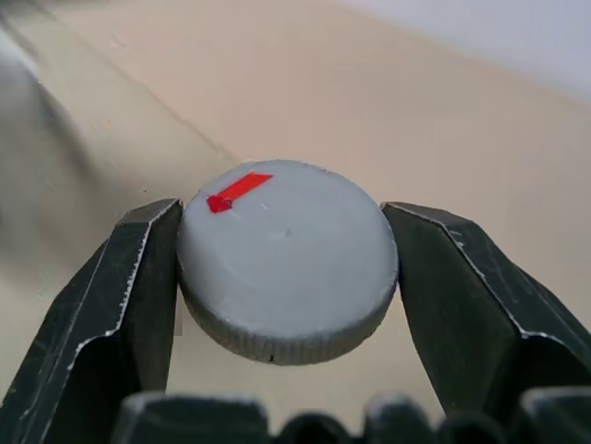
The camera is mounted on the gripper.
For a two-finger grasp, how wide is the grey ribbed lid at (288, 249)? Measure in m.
Looks like 0.043 m.
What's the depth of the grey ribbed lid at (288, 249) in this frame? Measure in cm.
Estimated at 8.7 cm.
